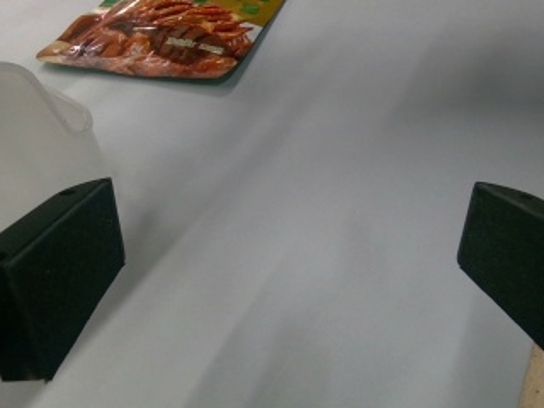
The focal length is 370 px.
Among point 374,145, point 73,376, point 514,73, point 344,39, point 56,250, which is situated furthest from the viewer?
point 344,39

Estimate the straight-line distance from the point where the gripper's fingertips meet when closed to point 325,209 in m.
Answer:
0.070

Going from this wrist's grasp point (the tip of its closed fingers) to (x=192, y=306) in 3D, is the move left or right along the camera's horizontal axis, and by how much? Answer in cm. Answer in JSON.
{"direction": "left", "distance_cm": 4.1}

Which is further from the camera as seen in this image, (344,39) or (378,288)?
(344,39)

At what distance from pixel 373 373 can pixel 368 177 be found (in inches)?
3.75

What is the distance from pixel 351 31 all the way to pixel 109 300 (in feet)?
0.816

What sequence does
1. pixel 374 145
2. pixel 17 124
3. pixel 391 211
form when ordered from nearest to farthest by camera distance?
pixel 17 124, pixel 391 211, pixel 374 145

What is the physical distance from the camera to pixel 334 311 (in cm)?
14.8

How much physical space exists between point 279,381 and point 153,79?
21.6 centimetres

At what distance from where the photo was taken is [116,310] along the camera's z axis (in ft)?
0.505

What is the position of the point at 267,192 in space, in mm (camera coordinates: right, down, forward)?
(-2, -6, 188)

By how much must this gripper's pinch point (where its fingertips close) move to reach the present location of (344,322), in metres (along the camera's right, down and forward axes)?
(0.020, 0.044, 0.033)

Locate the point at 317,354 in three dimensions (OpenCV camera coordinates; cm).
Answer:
(1.7, 5.6, 13.8)

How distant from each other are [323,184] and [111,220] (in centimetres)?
12.1

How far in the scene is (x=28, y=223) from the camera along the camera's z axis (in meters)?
0.071

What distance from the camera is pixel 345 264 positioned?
0.161 meters

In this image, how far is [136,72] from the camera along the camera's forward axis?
0.257 m

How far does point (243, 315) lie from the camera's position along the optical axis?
0.149 meters

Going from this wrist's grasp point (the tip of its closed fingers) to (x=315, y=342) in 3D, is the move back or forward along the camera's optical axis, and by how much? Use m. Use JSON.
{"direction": "forward", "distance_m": 0.029}

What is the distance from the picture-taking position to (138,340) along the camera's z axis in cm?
14.6

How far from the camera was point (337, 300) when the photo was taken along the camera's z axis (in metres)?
0.151

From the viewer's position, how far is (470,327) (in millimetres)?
140

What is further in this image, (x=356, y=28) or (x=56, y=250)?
(x=356, y=28)

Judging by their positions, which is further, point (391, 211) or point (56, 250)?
point (391, 211)

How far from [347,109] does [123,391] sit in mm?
186

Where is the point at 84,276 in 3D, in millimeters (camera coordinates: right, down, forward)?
(-40, 15, 77)

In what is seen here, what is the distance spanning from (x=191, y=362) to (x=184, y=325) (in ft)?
0.051
